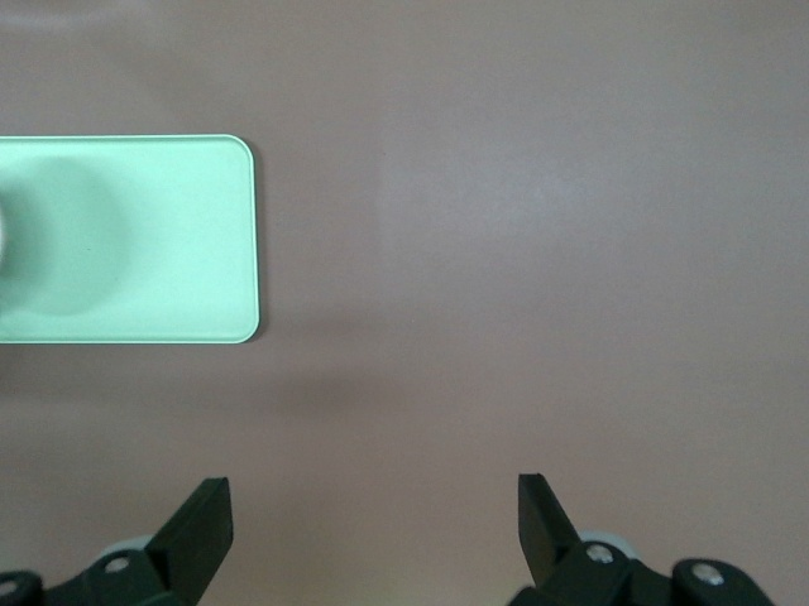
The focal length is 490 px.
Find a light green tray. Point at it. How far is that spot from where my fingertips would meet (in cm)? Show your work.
Where the fingertips would meet: at (375, 482), depth ≈ 16.4 cm
Light green tray: at (128, 232), depth ≈ 63.1 cm
Ahead = object depth - fingertip depth = 63.1 - 16.4 = 46.7 cm
Right of the fingertips ≈ -35.2 cm
Down from the fingertips ≈ -15.4 cm
Distance = √(ahead² + right² + down²) = √(46.7² + (-35.2)² + (-15.4)²) = 60.5 cm
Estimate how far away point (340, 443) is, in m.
0.66
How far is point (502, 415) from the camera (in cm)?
65.1
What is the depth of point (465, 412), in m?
0.65
